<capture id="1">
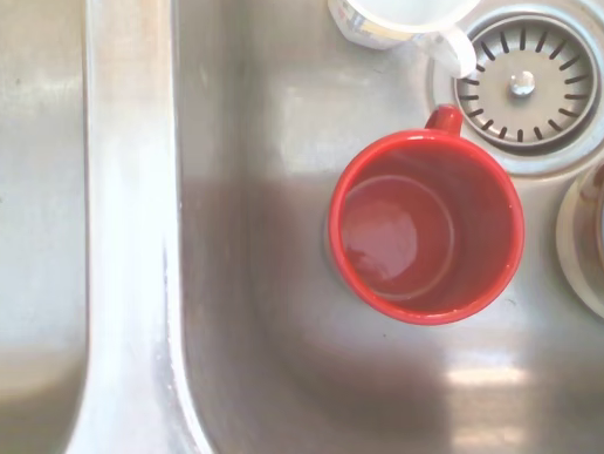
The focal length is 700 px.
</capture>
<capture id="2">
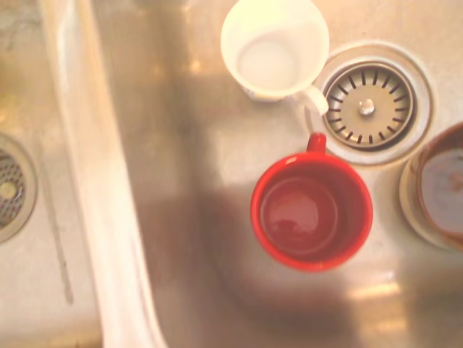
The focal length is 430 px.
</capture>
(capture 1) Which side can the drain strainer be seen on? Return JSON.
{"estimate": "right"}
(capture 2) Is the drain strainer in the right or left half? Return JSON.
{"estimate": "left"}
